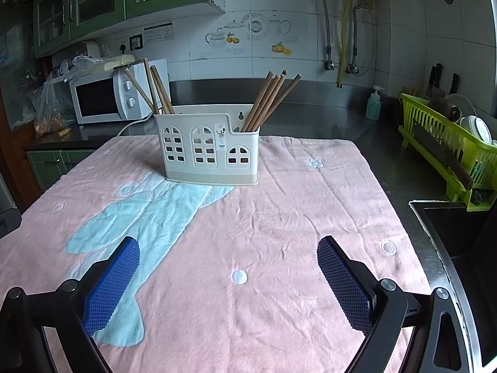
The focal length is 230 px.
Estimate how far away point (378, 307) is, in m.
0.06
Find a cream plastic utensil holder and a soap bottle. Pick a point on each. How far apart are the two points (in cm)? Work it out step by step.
Cream plastic utensil holder: at (201, 147), depth: about 41.1 cm
Soap bottle: at (373, 110), depth: about 85.4 cm
Difference in the image plane: about 76.4 cm
Depth difference = 85.4 - 41.1 = 44.3 cm
Distance = sqrt(difference in the image plane^2 + depth difference^2) = sqrt(76.4^2 + 44.3^2) = 88.3 cm
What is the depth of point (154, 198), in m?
0.42
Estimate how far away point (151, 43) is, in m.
1.05
